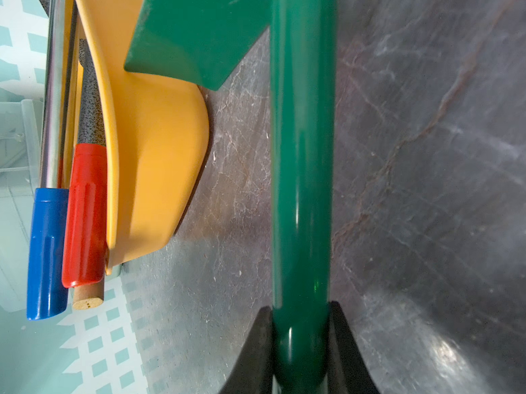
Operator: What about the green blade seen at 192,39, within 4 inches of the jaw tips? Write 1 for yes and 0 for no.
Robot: 0
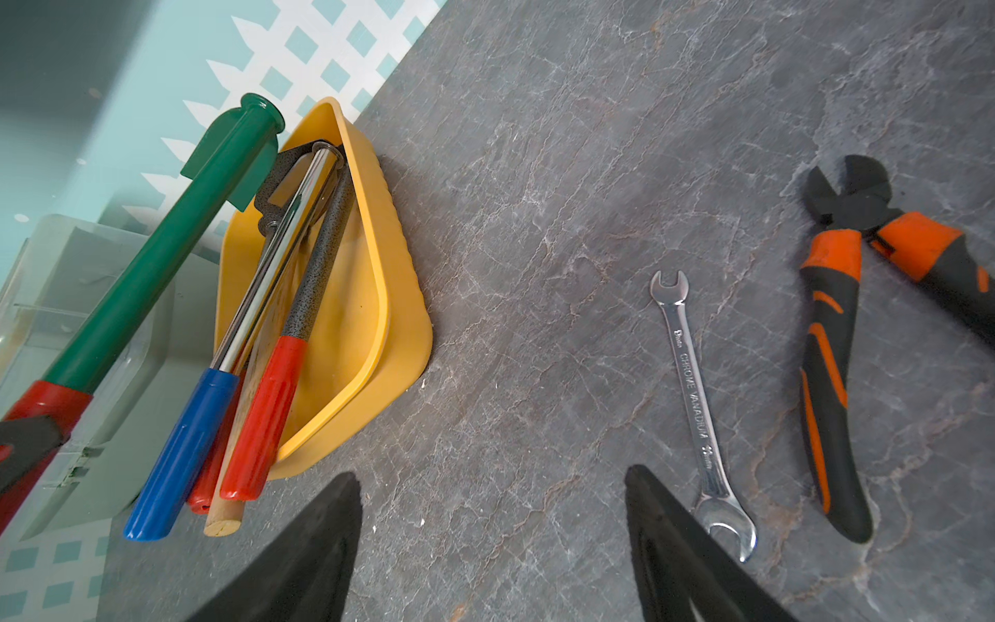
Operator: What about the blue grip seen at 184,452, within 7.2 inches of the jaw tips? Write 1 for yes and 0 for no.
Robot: 0
